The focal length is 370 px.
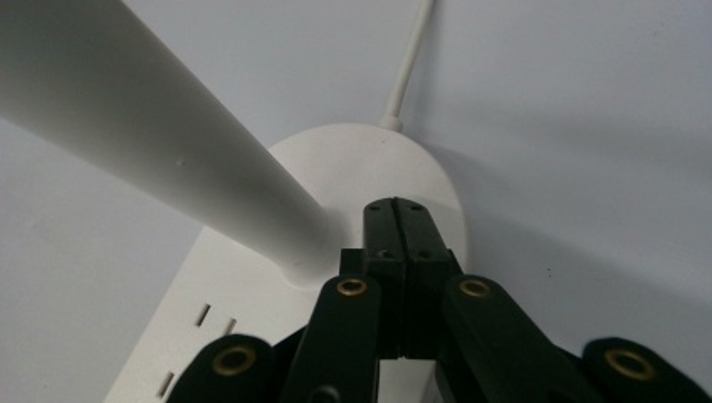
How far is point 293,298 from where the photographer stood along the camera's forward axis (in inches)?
4.59

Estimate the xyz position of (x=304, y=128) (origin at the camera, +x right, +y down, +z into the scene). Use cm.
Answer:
(-2.5, -3.6, 18.3)

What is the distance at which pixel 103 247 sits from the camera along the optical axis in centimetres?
19.8

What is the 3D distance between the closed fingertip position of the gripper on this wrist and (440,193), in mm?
21

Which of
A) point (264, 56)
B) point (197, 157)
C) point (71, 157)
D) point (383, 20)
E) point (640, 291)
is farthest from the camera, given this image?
point (71, 157)

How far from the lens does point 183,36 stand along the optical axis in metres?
0.26

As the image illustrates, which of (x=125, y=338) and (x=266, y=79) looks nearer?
(x=125, y=338)

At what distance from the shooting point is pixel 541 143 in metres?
0.14

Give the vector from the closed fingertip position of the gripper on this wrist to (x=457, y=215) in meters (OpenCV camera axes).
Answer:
(0.023, -0.002, 0.001)

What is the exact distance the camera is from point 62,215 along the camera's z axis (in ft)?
0.72

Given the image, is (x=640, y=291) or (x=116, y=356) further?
(x=116, y=356)

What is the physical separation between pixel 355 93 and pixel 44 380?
20.5cm

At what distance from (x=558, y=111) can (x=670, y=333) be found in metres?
0.09

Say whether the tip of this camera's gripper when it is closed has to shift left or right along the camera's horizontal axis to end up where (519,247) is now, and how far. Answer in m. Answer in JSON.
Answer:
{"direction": "right", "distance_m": 0.050}

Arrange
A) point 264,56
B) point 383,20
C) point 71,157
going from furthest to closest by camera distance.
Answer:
point 71,157, point 264,56, point 383,20

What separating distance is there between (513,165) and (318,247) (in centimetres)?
8.7

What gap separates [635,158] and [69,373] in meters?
0.26

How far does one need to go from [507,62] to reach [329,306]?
0.14 meters

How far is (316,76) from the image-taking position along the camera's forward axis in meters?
0.20

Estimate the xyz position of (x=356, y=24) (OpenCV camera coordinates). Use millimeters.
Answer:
(1, -98, 202)

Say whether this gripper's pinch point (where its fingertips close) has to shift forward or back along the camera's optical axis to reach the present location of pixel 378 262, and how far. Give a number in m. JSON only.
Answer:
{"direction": "back", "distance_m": 0.039}

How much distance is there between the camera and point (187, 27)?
10.16 inches

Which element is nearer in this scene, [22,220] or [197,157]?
[197,157]

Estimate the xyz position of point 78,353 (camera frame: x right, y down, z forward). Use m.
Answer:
(-0.133, 0.073, 0.174)

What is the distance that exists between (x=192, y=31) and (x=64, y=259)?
0.551 ft

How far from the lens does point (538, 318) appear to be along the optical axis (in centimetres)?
11.9

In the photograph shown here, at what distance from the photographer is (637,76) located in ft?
0.46
